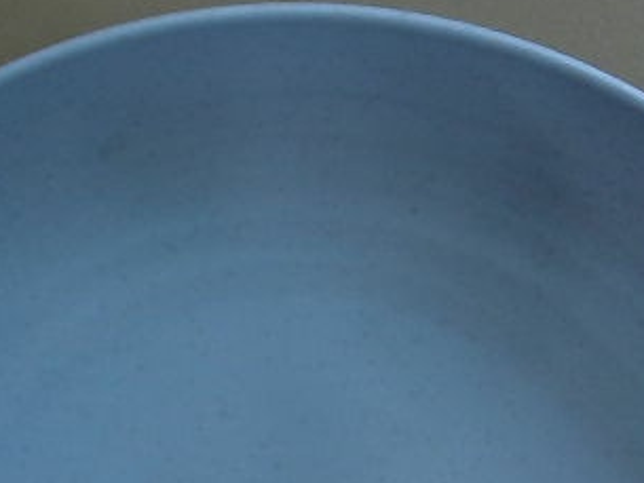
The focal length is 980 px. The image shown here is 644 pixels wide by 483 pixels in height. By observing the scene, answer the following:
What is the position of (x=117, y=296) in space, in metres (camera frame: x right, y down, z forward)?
(-0.039, 0.010, 0.182)

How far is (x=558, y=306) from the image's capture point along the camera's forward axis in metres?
0.18

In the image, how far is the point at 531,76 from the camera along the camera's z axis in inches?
6.76

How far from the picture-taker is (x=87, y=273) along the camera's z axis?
180 millimetres

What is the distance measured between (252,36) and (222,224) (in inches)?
1.39

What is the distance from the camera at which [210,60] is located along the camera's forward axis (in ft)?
0.56

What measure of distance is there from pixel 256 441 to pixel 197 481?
13mm

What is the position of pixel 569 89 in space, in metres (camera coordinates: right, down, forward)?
(0.042, -0.026, 0.172)

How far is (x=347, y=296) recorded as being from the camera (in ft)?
0.60

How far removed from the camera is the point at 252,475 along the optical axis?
0.18m

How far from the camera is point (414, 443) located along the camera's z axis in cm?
18.0

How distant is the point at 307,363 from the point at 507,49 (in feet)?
0.22

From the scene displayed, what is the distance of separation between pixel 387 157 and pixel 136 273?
5.1cm

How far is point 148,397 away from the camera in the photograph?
0.593 feet

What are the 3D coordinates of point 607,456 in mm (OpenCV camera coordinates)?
(52, 40, 181)

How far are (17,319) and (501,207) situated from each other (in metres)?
0.09

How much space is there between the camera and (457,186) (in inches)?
7.07
